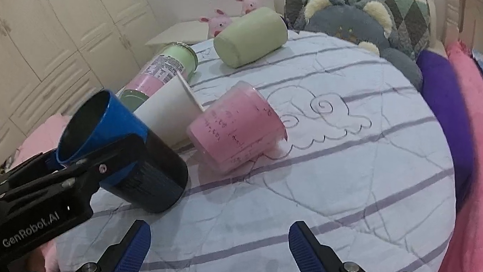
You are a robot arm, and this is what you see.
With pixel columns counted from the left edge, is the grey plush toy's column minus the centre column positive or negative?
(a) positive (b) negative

(a)

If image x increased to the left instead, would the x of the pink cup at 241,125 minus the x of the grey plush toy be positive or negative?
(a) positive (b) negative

(a)

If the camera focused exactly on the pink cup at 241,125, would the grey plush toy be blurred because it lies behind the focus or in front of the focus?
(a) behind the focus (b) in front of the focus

(a)

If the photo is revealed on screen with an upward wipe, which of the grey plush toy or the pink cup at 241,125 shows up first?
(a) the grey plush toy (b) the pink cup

(b)

